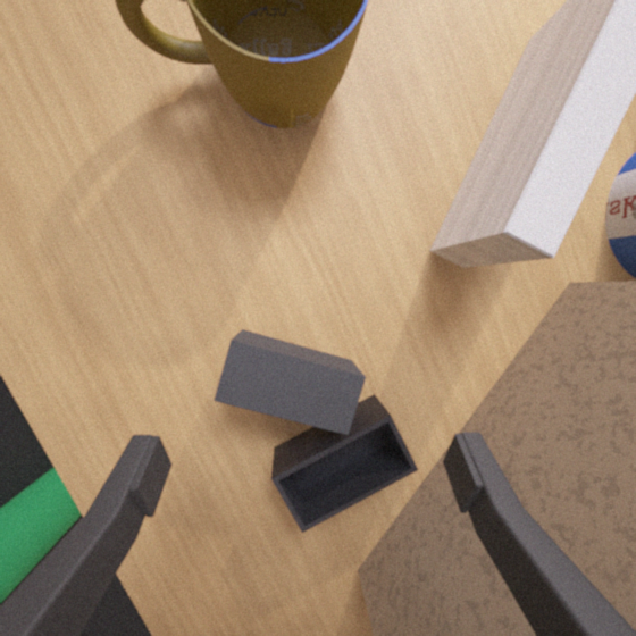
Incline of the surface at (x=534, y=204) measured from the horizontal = 0°
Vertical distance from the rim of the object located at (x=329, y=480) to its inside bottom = 3.2 centimetres
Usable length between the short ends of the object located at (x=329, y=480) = 6.8 centimetres
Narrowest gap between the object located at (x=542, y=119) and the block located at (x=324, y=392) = 8.5 centimetres
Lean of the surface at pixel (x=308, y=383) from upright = 90°
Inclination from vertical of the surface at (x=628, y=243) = 1°
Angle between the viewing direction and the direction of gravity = 8°
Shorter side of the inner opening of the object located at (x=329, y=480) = 3.1 centimetres
